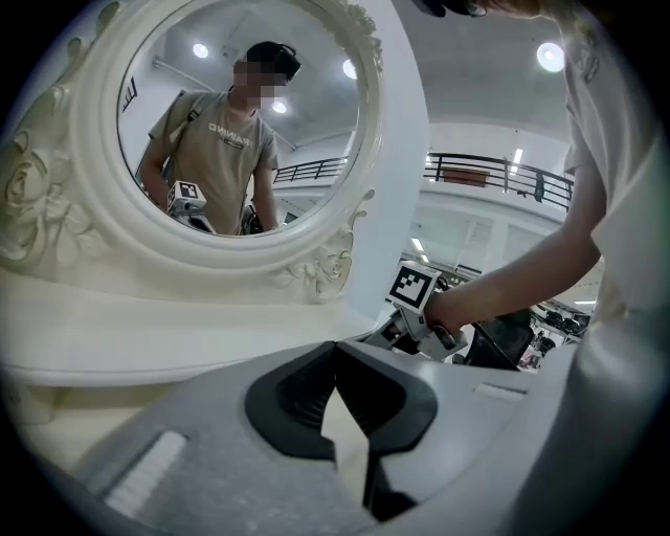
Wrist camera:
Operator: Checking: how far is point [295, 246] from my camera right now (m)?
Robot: 0.266 m.
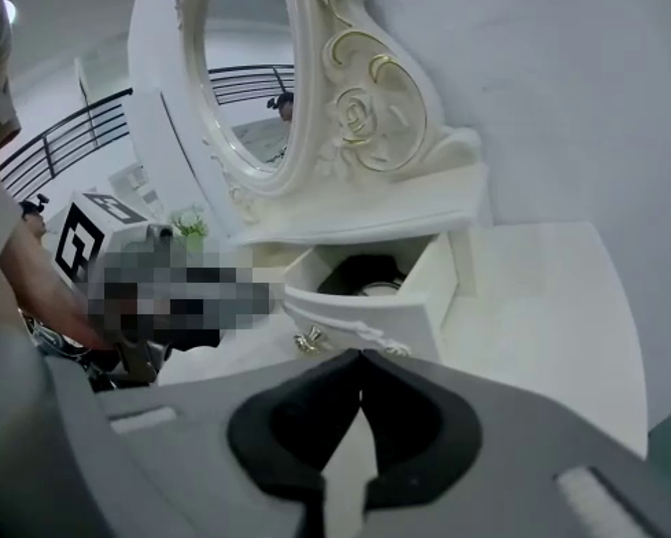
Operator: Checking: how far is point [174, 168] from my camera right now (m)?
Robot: 0.978 m.
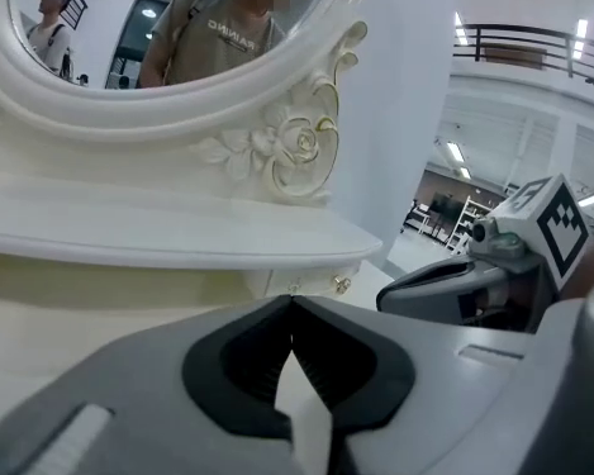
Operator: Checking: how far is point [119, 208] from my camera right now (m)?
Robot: 0.131 m.
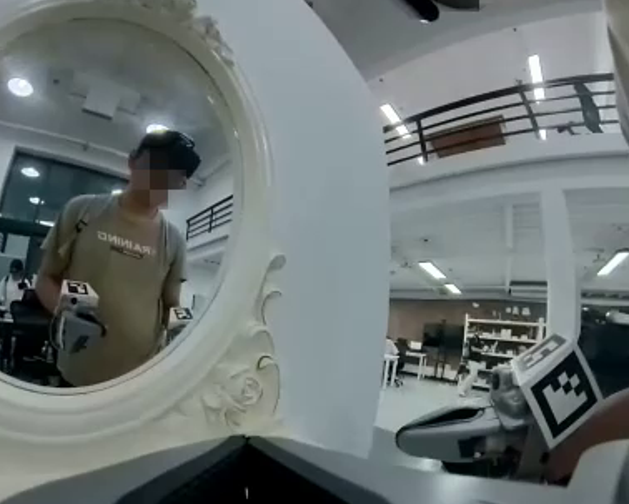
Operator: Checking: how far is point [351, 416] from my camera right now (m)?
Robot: 0.655 m.
